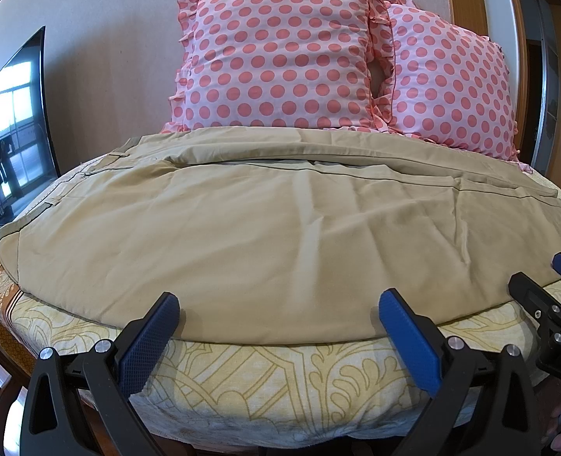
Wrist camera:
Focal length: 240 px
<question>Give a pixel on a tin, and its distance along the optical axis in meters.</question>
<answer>no tin in this image</answer>
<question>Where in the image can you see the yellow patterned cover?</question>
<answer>x=280, y=381</answer>
